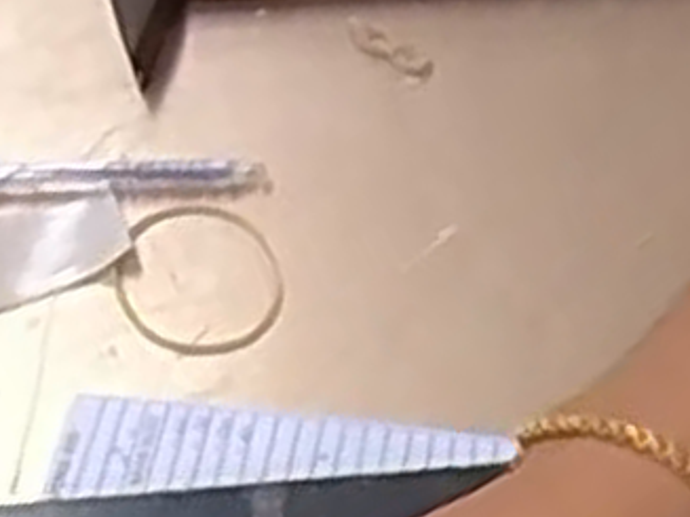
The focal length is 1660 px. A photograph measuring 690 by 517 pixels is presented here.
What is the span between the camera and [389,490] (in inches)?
16.37

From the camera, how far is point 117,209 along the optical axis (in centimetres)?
50.2

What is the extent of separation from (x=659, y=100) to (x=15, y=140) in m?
0.20

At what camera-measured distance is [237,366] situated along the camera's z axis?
466mm

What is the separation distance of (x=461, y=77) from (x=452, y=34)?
0.02 m

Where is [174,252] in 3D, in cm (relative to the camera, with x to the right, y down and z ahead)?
(-4.9, -0.2, 49.4)

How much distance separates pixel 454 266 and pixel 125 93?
12.5 centimetres

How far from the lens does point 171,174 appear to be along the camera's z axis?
50.7 centimetres

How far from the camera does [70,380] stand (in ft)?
1.54

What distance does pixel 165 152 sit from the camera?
51.5cm

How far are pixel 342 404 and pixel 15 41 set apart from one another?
18.2cm

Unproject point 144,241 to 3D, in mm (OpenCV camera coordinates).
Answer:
(-58, -5, 495)

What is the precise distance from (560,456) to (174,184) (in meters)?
0.20

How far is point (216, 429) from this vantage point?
0.45 metres

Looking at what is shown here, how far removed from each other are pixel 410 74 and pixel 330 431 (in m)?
0.13

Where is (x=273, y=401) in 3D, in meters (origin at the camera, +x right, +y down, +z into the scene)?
(-0.019, 0.039, 0.458)

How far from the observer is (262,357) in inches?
18.37

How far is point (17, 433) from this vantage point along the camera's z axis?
46.0 cm
